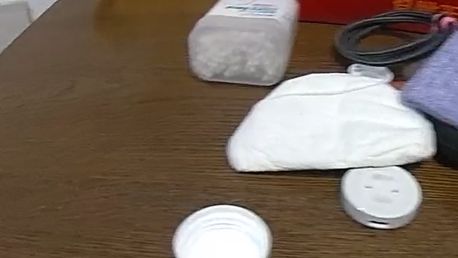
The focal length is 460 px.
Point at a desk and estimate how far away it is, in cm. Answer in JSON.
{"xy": [51, 137], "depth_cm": 26.2}
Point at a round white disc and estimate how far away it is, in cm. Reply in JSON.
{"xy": [381, 197], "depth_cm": 22.7}
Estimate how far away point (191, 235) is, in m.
0.195
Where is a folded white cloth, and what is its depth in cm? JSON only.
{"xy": [329, 131], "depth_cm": 25.0}
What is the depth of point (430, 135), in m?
0.249
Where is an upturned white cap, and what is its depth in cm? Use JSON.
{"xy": [222, 249], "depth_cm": 19.1}
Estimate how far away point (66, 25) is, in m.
0.384
